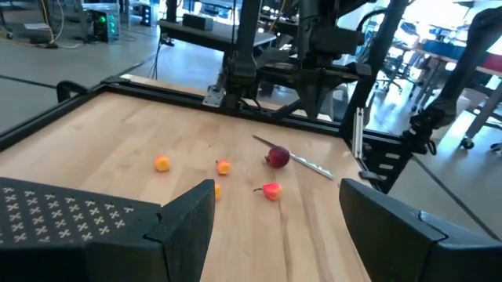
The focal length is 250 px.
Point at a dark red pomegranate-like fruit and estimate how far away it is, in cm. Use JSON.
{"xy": [278, 157], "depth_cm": 55.2}
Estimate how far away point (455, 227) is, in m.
0.064
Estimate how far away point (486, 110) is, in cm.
318.2
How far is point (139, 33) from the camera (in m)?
5.250
